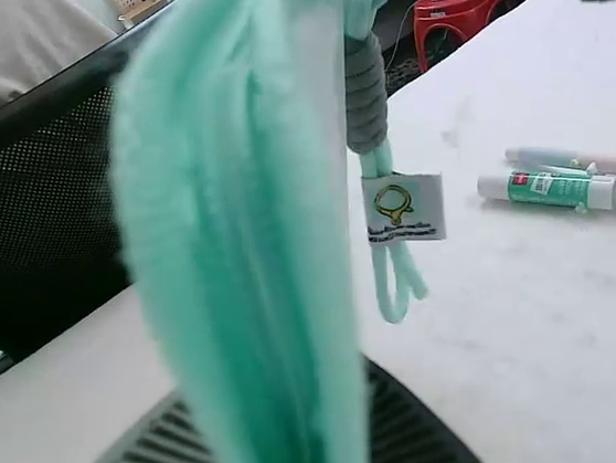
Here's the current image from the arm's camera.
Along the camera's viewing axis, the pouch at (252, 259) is 11.4 centimeters out.
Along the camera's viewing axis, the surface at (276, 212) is 11.5 centimeters out.
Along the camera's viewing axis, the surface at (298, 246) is 11.5 centimeters out.
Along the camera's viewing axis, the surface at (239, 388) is 11.2 centimeters out.
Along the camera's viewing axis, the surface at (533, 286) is 24.9 centimeters out.
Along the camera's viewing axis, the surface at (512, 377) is 22.1 centimeters out.
